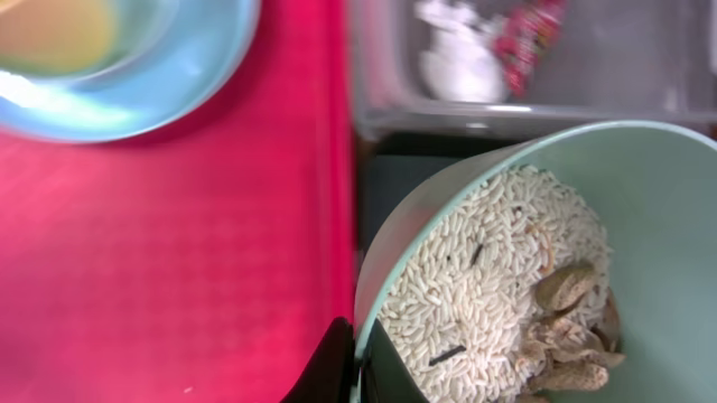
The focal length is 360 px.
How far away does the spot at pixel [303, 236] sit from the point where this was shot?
Close to 24.5 centimeters.
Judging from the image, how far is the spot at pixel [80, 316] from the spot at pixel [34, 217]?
6.4 centimeters
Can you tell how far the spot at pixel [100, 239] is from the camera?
21.7 centimeters.
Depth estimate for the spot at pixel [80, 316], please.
The depth is 21.5 centimeters.
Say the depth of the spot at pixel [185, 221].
It's 22.8 centimeters away.
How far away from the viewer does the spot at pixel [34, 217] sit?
Looks like 20.9 centimeters.
